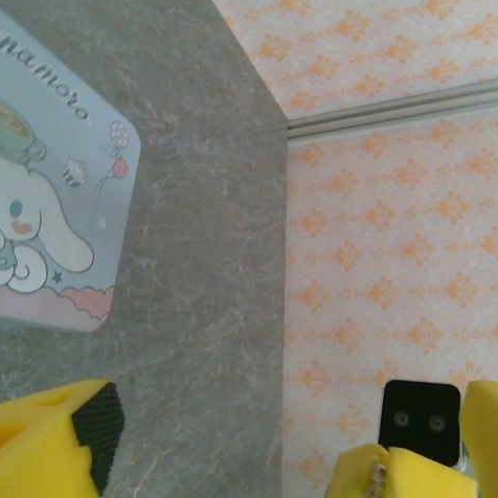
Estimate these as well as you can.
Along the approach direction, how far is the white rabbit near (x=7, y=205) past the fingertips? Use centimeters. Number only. 9.6
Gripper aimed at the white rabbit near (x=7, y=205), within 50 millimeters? No.
